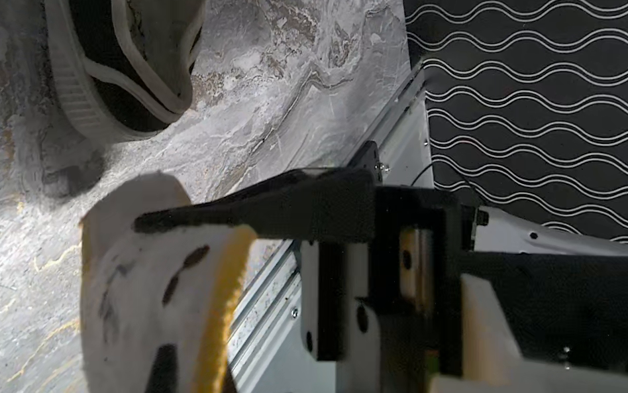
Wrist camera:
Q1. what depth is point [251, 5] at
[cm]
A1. The depth is 36.9 centimetres.

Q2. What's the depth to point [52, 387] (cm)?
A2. That's 26.9 centimetres.

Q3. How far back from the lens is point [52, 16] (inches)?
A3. Estimated at 8.1 inches.

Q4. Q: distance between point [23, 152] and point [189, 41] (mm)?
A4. My estimate is 113 millimetres.

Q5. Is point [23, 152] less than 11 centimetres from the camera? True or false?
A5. false

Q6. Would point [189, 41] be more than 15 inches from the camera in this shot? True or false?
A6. false

